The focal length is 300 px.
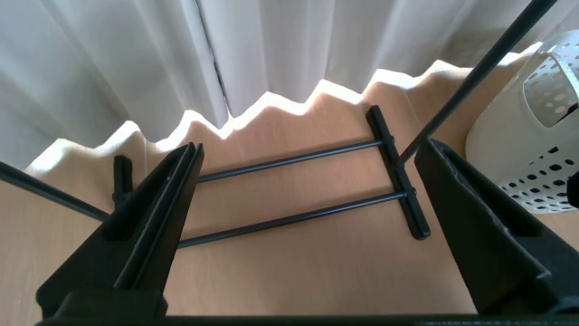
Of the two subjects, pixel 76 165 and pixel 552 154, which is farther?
pixel 76 165

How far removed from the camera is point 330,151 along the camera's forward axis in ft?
2.854

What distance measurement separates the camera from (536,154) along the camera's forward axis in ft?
1.993

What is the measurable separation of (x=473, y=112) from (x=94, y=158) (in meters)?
1.187

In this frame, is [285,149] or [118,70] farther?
[285,149]

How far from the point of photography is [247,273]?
74.4cm

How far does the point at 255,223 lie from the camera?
795 millimetres

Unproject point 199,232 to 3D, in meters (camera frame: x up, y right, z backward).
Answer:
(-0.185, -0.230, -0.787)

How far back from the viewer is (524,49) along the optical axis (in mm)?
988

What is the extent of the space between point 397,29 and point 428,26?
8.0 centimetres

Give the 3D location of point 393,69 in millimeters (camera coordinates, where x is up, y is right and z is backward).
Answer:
(305, 353, -954)

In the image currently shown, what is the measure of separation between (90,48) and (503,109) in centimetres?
89.5

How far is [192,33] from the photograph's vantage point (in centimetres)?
56.9

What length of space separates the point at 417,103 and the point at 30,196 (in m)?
1.203

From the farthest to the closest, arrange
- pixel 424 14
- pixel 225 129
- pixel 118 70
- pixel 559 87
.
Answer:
pixel 225 129
pixel 424 14
pixel 118 70
pixel 559 87

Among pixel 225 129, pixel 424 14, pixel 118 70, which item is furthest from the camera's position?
pixel 225 129

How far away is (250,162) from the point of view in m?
0.874

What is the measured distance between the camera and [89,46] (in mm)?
562

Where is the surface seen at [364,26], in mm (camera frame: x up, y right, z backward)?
(338, 195, -727)

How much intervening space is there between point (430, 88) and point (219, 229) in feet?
2.677

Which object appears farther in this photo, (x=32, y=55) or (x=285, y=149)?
(x=285, y=149)

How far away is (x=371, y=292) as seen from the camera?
0.718 meters

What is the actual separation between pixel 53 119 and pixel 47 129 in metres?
0.066
